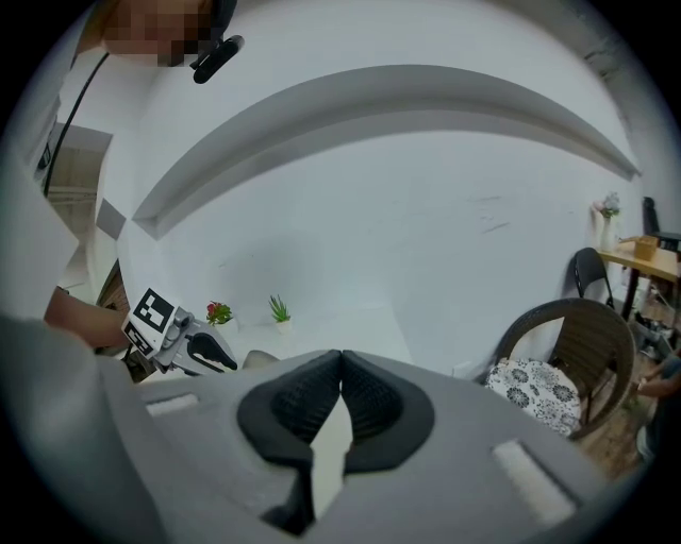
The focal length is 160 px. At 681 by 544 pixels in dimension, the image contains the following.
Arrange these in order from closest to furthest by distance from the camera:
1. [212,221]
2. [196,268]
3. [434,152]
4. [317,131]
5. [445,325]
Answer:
[434,152] → [317,131] → [445,325] → [212,221] → [196,268]

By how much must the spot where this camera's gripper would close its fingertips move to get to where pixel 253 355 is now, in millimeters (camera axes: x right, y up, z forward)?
(-191, -139, 207)

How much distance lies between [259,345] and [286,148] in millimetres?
689

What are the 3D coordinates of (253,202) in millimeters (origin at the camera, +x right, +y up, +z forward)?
(-328, 258, 533)

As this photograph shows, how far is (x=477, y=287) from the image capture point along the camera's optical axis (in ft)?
1.59

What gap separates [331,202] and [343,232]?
4.18 inches

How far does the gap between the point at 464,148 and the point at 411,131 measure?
20.4 centimetres

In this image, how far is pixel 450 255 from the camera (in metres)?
0.48

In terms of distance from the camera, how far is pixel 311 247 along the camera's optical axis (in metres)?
0.54

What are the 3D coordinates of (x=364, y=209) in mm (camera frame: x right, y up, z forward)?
(75, 196, 492)

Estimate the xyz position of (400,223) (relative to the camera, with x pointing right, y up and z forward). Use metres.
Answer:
(0.191, 0.152, 0.485)

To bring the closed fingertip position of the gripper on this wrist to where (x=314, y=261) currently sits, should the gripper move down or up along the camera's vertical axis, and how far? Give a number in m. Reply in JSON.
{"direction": "up", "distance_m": 0.084}

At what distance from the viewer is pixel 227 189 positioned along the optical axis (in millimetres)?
537

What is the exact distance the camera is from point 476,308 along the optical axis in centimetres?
49.9

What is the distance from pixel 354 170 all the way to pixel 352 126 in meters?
0.17

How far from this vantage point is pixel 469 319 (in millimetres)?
509

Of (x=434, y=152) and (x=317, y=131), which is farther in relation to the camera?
(x=317, y=131)

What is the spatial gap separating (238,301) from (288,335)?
0.31 m

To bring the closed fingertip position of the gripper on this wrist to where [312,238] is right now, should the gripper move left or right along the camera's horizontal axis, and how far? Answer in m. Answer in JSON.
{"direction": "left", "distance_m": 0.090}

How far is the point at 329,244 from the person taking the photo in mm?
526

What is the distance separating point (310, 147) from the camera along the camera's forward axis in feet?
1.55

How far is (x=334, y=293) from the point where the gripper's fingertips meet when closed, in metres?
0.45

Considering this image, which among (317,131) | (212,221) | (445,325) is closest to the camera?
(317,131)

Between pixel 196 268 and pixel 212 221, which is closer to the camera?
pixel 212 221

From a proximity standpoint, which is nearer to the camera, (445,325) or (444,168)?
(444,168)

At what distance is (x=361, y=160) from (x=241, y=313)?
0.77 metres

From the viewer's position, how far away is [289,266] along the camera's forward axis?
0.56 m
